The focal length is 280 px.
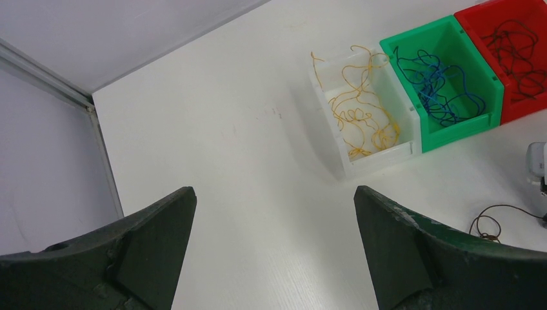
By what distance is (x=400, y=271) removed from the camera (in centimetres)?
9.4

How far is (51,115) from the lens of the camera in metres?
0.516

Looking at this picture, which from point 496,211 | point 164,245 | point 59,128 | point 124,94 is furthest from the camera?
point 124,94

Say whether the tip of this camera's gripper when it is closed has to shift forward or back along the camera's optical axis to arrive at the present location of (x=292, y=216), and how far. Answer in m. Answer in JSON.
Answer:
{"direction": "forward", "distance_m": 0.303}

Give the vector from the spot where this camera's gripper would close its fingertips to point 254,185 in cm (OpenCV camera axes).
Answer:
(-3.8, 3.1, 32.9)

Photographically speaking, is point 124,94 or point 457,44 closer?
point 457,44

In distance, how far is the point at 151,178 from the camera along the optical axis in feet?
1.686

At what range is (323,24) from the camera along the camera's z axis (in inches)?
21.80

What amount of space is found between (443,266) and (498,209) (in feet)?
1.455

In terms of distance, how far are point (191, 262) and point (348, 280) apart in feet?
0.825

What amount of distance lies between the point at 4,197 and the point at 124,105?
0.267 metres

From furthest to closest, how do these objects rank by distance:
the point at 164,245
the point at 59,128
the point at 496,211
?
the point at 59,128, the point at 496,211, the point at 164,245

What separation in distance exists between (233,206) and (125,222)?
1.260 ft

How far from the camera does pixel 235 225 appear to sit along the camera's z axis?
463 mm

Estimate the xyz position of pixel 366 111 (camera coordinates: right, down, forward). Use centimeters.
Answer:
(15.1, -7.7, 47.8)

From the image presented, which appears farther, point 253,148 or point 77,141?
point 77,141

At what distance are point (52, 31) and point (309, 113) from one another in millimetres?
471

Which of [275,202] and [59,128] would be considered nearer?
[275,202]

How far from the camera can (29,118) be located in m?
0.467

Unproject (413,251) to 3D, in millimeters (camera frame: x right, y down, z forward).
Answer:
(42, 29, 85)

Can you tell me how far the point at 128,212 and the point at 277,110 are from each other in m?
0.328

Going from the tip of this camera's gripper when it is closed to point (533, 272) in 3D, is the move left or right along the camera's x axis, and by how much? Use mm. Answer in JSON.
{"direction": "right", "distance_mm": 44}

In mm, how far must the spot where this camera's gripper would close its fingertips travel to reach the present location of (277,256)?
320

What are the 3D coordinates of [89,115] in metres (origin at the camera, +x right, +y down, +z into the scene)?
(-0.412, -0.089, 0.605)

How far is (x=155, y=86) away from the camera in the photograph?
57.5 cm

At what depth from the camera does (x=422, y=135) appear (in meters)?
0.404

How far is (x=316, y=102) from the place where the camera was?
1.657ft
